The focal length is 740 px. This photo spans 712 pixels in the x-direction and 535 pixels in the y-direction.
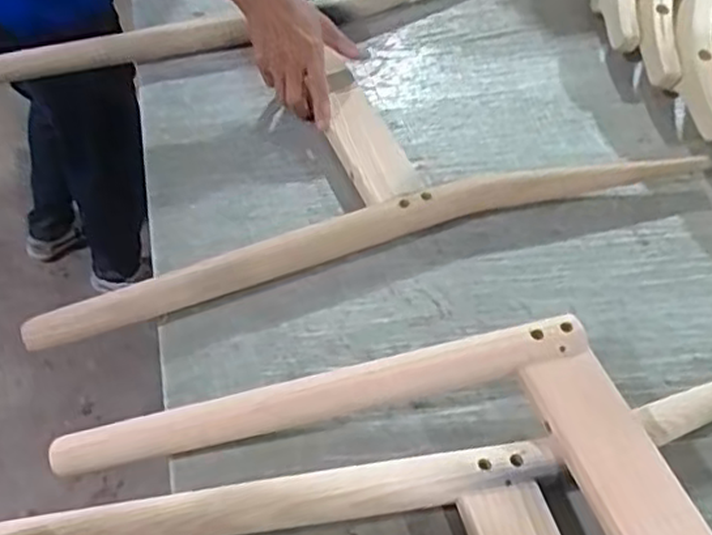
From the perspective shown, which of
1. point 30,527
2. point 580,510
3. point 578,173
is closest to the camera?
point 30,527

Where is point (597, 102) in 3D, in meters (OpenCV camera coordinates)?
(0.280, -0.192, 0.891)

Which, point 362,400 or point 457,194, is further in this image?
point 457,194

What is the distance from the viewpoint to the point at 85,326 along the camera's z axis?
608mm

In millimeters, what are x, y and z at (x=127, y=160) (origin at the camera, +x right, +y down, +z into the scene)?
(-464, -218, 1463)

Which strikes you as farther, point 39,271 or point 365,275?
point 39,271

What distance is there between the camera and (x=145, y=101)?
85.2 cm

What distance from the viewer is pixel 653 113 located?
89.4 centimetres

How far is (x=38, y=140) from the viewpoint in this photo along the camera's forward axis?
1368 mm

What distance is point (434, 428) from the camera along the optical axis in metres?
0.616

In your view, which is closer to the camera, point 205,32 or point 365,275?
point 365,275

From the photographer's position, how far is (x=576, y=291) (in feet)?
2.357

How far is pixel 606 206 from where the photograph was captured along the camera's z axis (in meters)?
0.775

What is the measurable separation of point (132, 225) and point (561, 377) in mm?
1239

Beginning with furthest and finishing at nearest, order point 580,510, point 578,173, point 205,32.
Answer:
point 205,32
point 578,173
point 580,510

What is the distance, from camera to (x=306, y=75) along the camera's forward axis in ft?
2.634

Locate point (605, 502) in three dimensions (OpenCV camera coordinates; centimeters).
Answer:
(17.8, 16.9, 54.8)

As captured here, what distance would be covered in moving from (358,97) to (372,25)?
0.615 feet

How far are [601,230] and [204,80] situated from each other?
0.471 m

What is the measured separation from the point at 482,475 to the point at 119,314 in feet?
1.069

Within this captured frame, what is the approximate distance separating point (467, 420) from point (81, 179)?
1.132 meters

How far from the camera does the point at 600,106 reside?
88.7 cm

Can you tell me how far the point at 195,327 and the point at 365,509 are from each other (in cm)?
22.3
